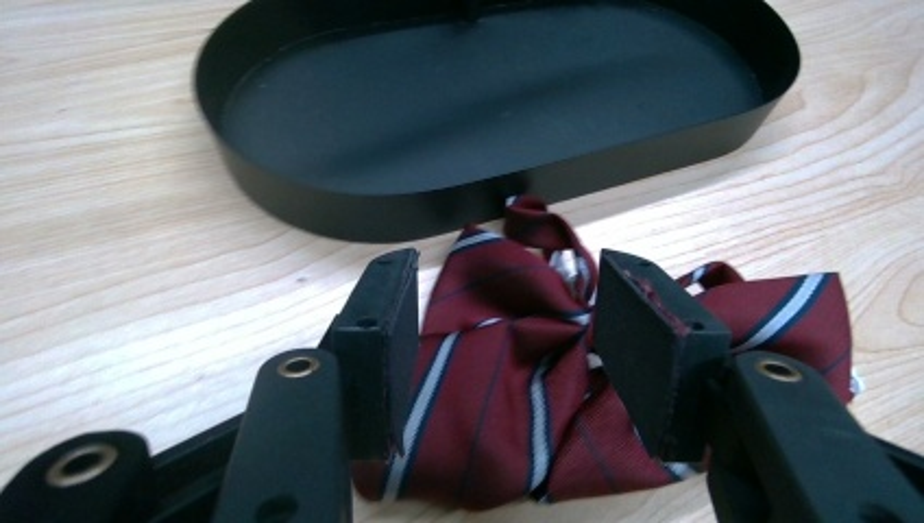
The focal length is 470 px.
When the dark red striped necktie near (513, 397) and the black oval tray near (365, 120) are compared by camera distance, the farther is the black oval tray.
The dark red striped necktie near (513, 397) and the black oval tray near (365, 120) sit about 150 mm from each other.
